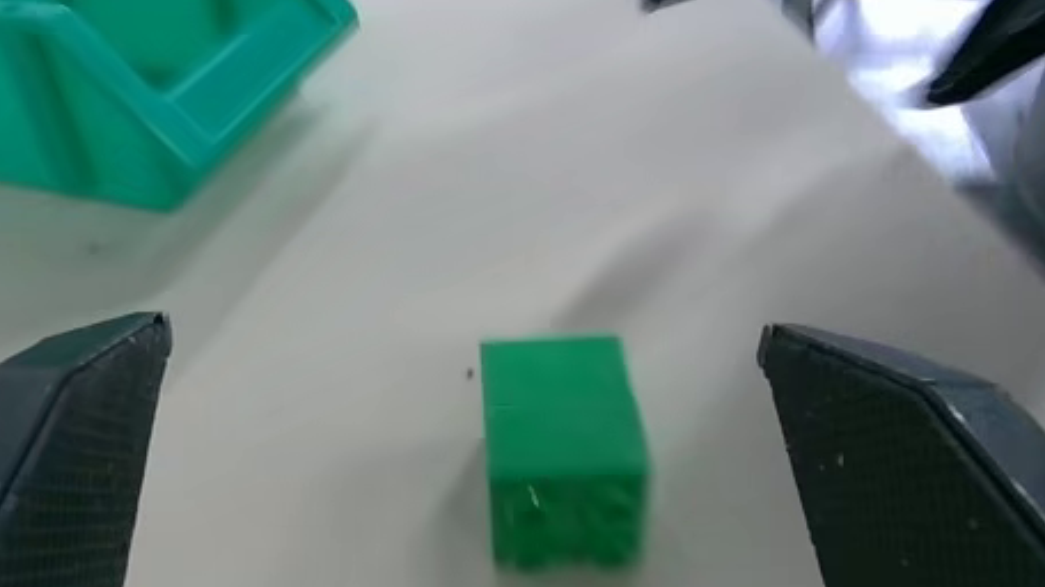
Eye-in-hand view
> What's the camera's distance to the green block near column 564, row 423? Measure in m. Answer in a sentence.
The depth of the green block near column 564, row 423 is 0.183 meters.
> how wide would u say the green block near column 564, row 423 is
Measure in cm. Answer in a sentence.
In reality, the green block near column 564, row 423 is 3.0 centimeters wide.
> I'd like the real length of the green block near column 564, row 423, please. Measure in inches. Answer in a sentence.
The length of the green block near column 564, row 423 is about 1.9 inches.
